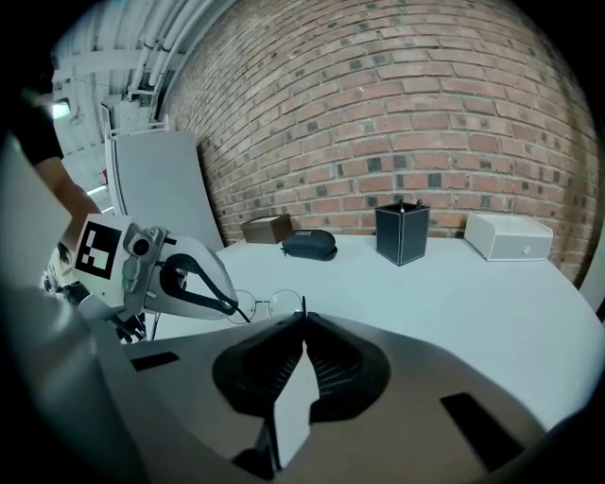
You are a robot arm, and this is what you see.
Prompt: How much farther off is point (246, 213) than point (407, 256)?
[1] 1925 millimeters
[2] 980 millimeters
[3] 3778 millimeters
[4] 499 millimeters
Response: 4

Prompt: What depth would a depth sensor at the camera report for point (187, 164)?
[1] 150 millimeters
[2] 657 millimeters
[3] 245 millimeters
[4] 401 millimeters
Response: 2

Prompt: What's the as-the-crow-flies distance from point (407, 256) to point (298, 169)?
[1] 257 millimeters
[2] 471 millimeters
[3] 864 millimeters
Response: 2

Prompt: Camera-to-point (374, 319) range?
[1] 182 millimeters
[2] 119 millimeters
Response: 1

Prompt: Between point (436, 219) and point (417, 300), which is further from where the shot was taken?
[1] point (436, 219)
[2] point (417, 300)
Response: 1

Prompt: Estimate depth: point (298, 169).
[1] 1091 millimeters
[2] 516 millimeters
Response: 2

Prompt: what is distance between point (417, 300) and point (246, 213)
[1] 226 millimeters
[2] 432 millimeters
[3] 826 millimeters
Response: 3

